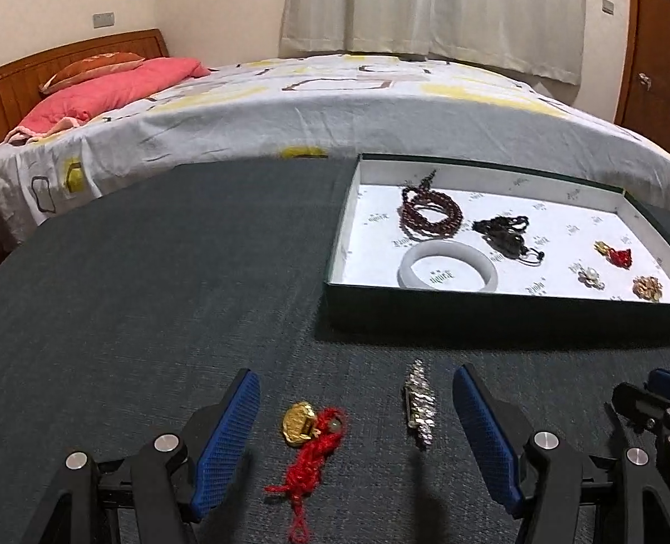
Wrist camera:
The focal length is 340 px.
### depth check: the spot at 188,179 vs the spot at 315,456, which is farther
the spot at 188,179

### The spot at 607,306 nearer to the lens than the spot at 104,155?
yes

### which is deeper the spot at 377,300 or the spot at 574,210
the spot at 574,210

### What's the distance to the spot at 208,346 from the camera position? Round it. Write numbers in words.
nineteen centimetres

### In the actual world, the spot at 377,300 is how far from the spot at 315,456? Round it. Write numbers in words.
nine centimetres

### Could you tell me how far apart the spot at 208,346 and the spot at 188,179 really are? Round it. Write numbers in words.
thirty-four centimetres

